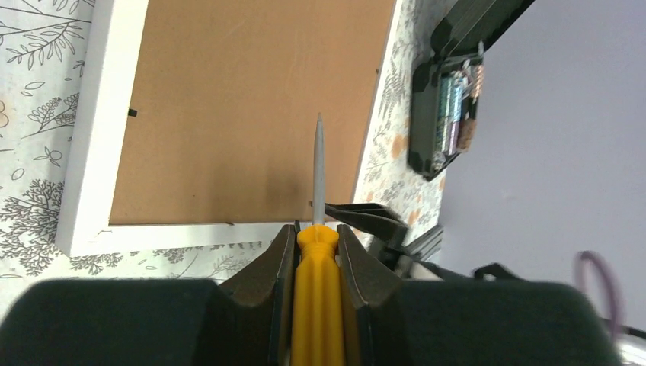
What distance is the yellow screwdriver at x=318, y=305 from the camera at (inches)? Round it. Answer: 4 in
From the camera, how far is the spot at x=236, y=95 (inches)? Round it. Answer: 11 in
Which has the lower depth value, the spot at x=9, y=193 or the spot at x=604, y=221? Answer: The spot at x=9, y=193
